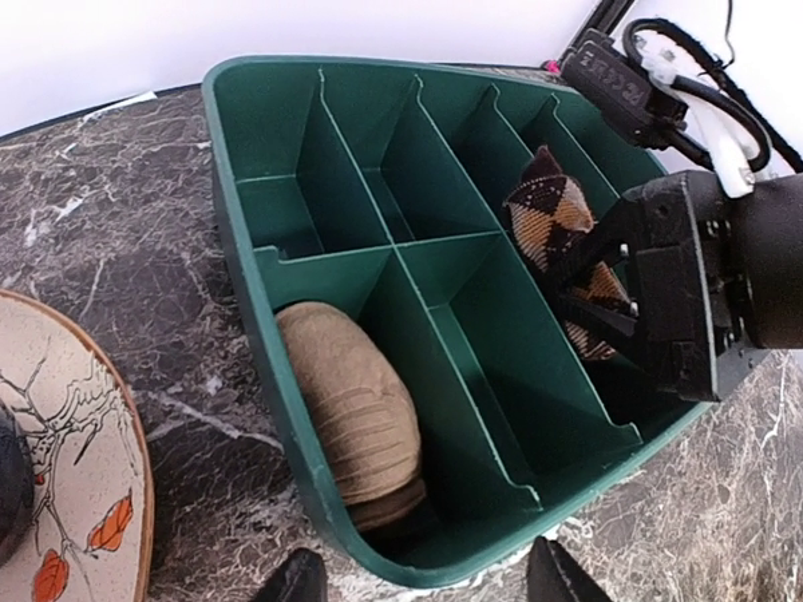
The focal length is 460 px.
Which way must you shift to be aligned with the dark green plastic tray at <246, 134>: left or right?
Confirmed: left.

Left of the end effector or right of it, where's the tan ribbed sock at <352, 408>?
The answer is left.

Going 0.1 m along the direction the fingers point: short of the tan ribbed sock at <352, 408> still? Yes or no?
no

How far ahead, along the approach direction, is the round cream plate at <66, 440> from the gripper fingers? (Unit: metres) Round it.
Still 0.05 m.

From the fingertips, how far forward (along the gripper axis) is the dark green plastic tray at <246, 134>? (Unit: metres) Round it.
Something like 0.18 m.

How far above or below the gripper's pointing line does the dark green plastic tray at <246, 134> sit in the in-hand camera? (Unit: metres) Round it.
Go 0.09 m up.

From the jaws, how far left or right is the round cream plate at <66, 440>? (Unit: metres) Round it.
From here, 0.15 m left.

